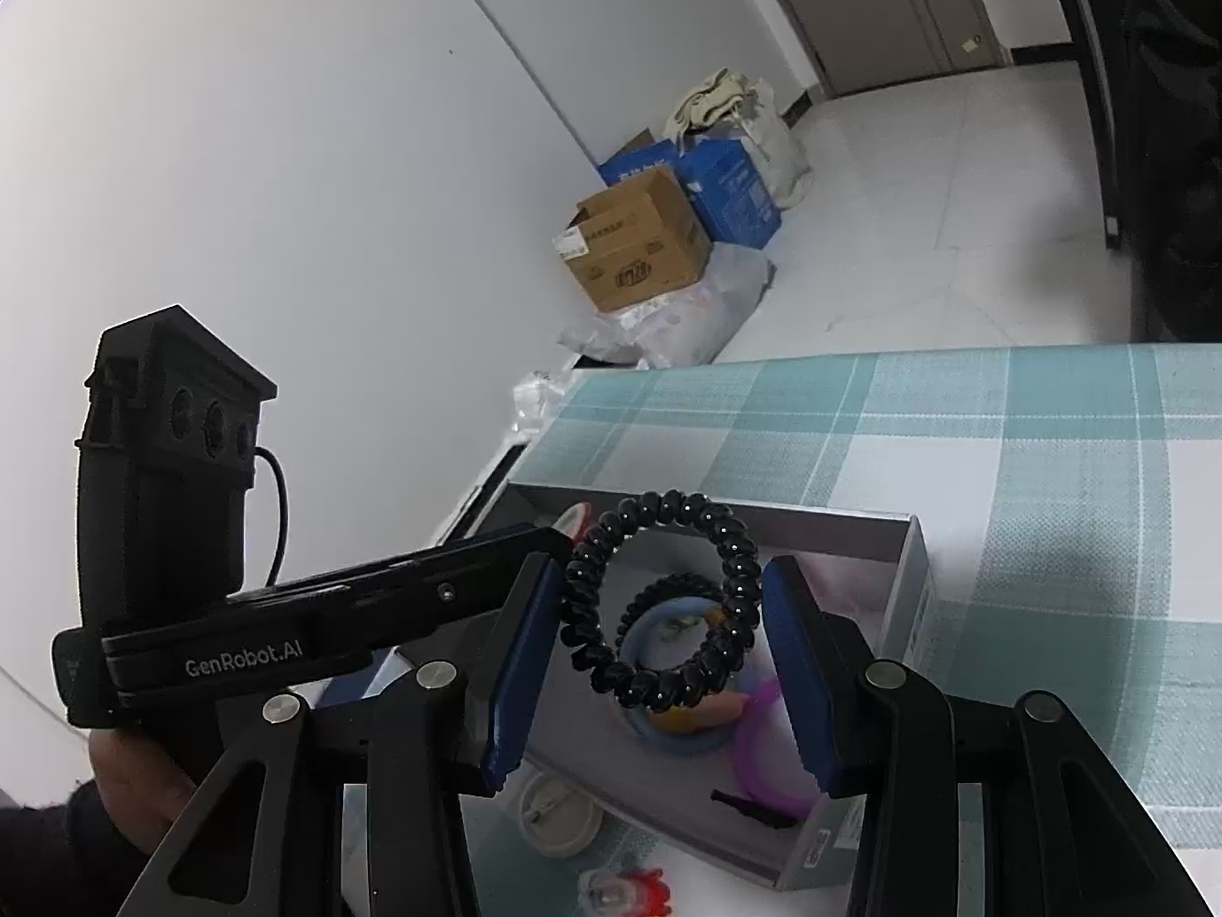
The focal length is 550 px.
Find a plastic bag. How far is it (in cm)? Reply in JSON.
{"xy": [680, 328], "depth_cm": 104.9}
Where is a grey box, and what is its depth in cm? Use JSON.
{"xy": [862, 564], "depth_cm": 15.5}
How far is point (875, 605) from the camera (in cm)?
15.8
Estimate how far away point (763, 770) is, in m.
0.15
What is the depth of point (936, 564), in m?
0.17
